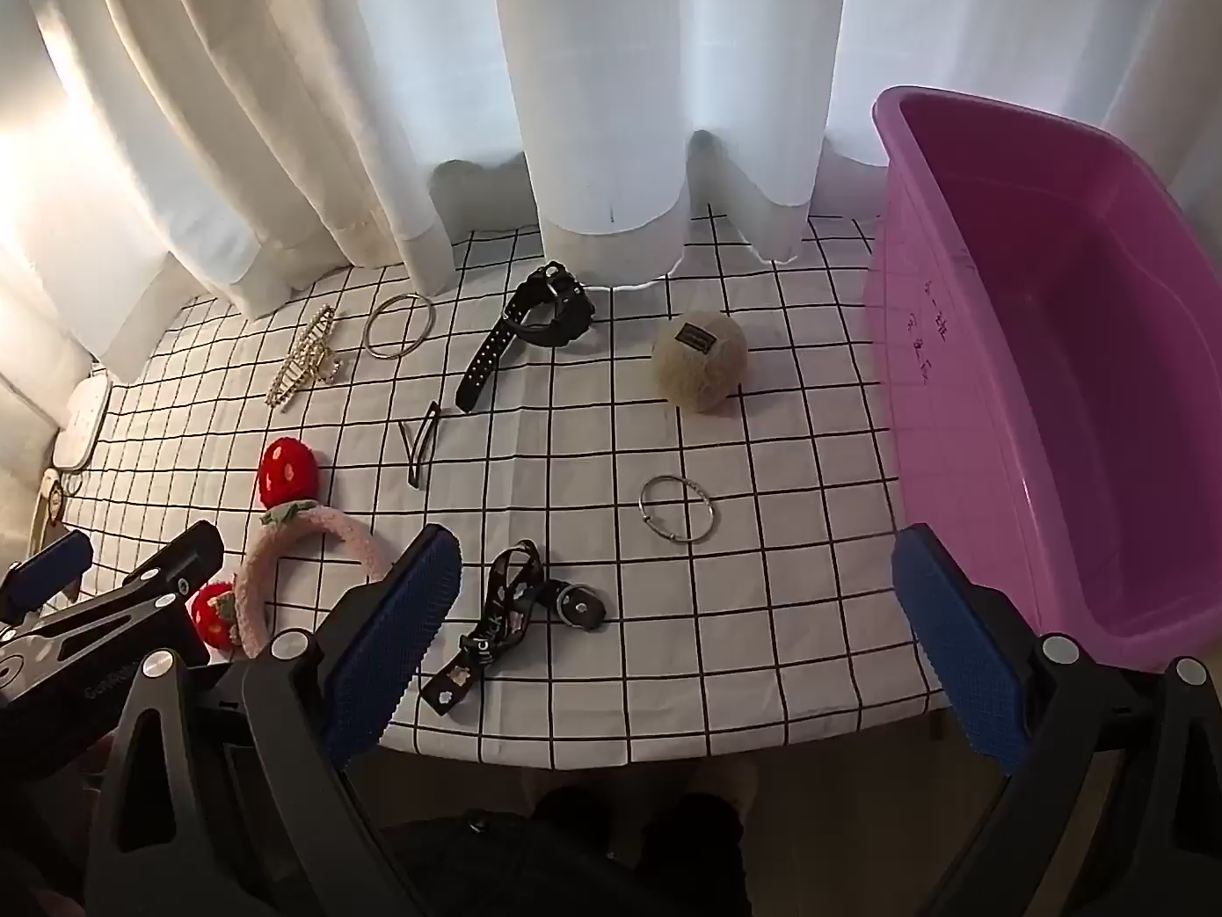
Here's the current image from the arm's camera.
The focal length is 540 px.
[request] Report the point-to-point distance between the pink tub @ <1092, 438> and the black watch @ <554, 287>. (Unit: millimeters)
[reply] 469 millimetres
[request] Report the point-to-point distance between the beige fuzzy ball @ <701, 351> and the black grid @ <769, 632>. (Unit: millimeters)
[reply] 194 millimetres
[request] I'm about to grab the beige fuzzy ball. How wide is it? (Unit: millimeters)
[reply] 67 millimetres
